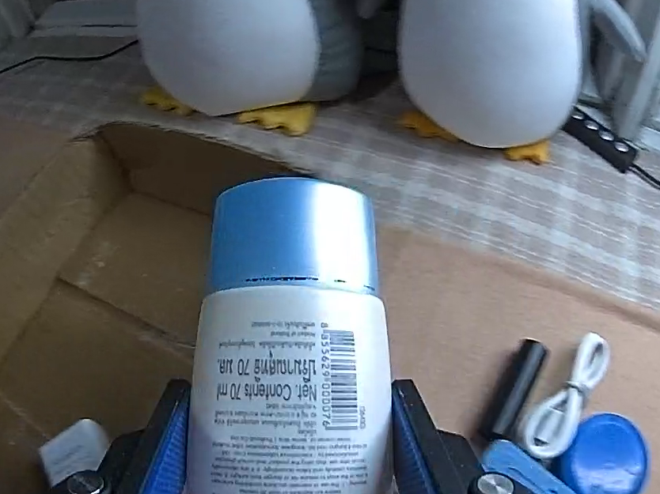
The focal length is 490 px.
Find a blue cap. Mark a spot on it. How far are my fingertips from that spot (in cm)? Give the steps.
Where the fingertips would meet: pixel (292, 403), depth ≈ 12.9 cm
Blue cap: pixel (275, 228), depth ≈ 11.3 cm
Ahead = object depth - fingertip depth = 11.3 - 12.9 = -1.6 cm
Right of the fingertips ≈ -0.4 cm
Down from the fingertips ≈ -4.6 cm
Straight-line distance = √(ahead² + right² + down²) = √((-1.6)² + (-0.4)² + (-4.6)²) = 4.9 cm
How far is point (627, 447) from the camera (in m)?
0.178
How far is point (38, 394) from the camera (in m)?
0.248
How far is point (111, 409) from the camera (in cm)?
23.8
